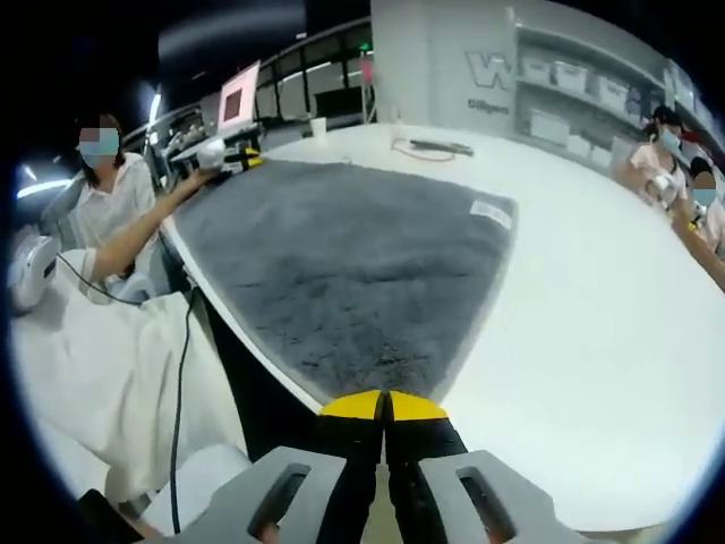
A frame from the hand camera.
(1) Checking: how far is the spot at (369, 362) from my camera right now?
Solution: 137 millimeters
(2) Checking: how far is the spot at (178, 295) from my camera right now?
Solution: 321 millimeters
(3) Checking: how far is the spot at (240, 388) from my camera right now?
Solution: 256 millimeters
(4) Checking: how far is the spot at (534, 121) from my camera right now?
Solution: 1366 millimeters
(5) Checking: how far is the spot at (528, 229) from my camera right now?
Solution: 242 millimeters
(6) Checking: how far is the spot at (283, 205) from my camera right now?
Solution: 309 millimeters
